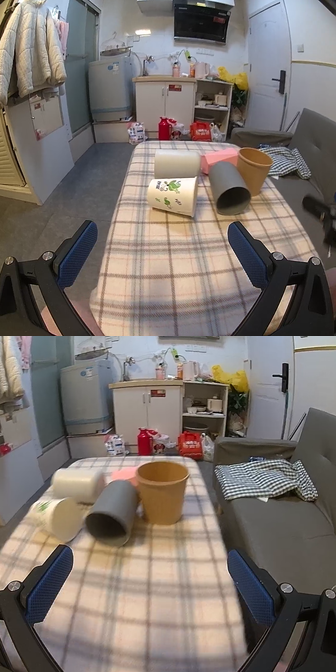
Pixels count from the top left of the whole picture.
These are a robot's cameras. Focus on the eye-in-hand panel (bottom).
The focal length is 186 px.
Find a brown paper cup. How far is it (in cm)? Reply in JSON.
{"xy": [163, 491], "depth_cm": 27.7}
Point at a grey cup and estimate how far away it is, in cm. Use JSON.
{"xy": [113, 512], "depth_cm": 25.0}
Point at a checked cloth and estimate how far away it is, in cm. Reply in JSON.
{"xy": [265, 478], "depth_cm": 77.3}
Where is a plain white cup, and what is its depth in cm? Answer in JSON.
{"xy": [76, 482], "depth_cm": 34.3}
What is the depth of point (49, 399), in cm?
151.3
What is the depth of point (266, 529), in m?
0.57
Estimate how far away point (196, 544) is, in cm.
27.9
